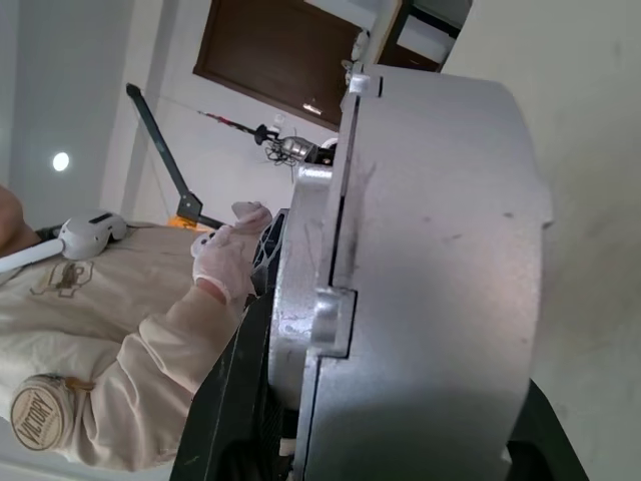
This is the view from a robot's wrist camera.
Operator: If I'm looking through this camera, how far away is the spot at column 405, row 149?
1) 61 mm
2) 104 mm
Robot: 1)
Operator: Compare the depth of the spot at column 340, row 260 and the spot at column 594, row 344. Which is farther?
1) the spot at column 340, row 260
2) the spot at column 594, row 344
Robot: 2)
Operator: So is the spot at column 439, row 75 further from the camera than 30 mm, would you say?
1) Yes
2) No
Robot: 1)
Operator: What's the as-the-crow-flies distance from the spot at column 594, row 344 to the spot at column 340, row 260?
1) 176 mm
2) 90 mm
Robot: 1)
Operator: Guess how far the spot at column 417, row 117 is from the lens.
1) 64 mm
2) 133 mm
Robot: 1)
